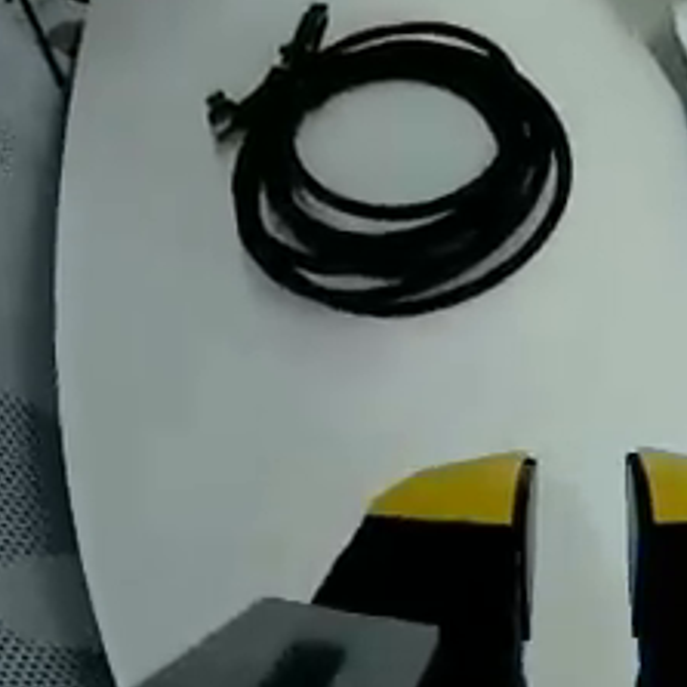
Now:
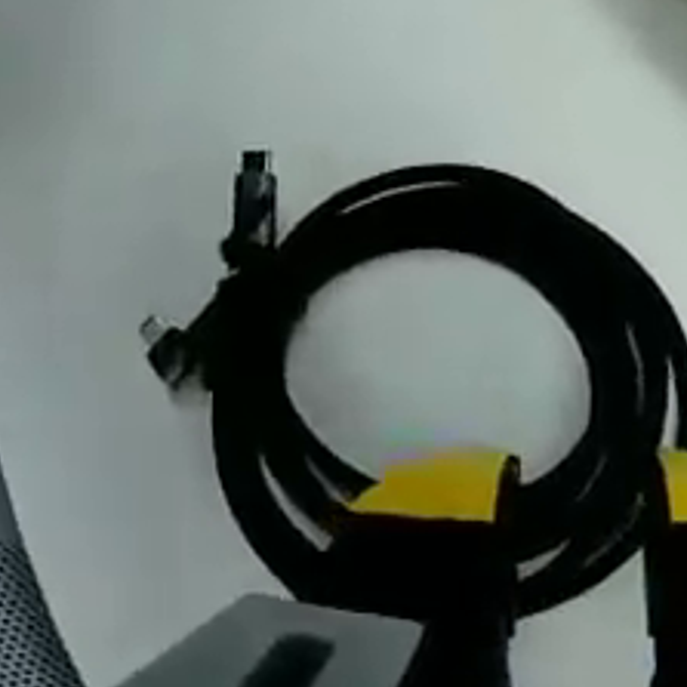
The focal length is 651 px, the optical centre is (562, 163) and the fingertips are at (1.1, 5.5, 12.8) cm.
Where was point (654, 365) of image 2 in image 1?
[542, 154]
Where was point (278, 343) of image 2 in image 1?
[299, 114]
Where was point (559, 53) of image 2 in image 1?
out of view
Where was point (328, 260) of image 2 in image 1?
[345, 72]
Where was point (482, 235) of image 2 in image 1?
[446, 74]
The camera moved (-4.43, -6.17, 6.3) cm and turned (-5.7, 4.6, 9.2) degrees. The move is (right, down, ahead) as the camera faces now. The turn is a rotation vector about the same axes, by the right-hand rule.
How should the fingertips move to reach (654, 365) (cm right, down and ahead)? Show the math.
In image 1: (542, 154)
Lens distortion: small
Corrected for the turn = (542, 154) rotated by (5.7, -4.6, -9.2) degrees = (483, 97)
Disparity in y = 97 - 365 = -268 px
Pixels from centre = 97 - 163 = -66 px
Depth = (focal length * move down - pixels from centre * move ahead) / disparity = (651 * (-6.17) - (-66) * 6.3) / (-268) = (-4016.67 - (-415.8)) / (-268) = -3600.87 / (-268) = 13.4 cm
Right of the camera ≈ 2.0 cm
Down from the camera ≈ 4.3 cm
From the fingertips = (right, down, depth) - fingertips = (2.0, 4.3, 13.4) - (1.1, 5.5, 12.8) = (0.9, -1.2, 0.6) cm
Would the fingertips close on that exact spot? maybe
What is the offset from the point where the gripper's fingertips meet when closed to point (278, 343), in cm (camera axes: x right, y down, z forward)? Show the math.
In image 1: (299, 114)
Lens distortion: large, but it has little effect on this depth
Corrected for the turn = (299, 114) rotated by (5.7, -4.6, -9.2) degrees = (223, 95)
Disparity in y = 95 - 343 = -248 px
Pixels from centre = 95 - 163 = -68 px
Depth = (focal length * move down - pixels from centre * move ahead) / disparity = (651 * (-6.17) - (-68) * 6.3) / (-248) = (-4016.67 - (-428.4)) / (-248) = -3588.27 / (-248) = 14.5 cm
Right of the camera ≈ -7.0 cm
Down from the camera ≈ 4.4 cm
From the fingertips = (right, down, depth) - fingertips = (-7.0, 4.4, 14.5) - (1.1, 5.5, 12.8) = (-8.1, -1.1, 1.7) cm
Would the fingertips close on that exact spot? no
